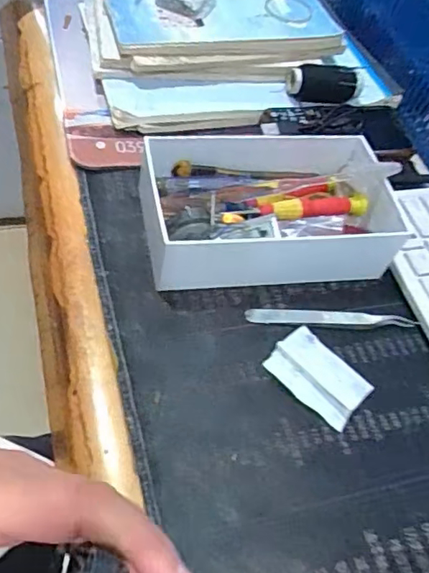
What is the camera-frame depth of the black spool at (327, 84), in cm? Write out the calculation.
Edge pixels: (286, 82), (359, 86)
Physical size across the view: about 6.3 cm
Size in pixels = sqrt((359 - 286)^2 + (86 - 82)^2) = 73 px
Focal length: about 550 px
Depth = focal length * physical size / size in pixels = 550 * 6.3 / 73 = 47.5 cm
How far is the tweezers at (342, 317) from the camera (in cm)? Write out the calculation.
Edge pixels: (245, 314), (417, 324)
Physical size across the view: about 11.8 cm
Size in pixels = sqrt((417 - 245)^2 + (324 - 314)^2) = 172 px
Depth = focal length * physical size / size in pixels = 550 * 11.8 / 172 = 37.7 cm
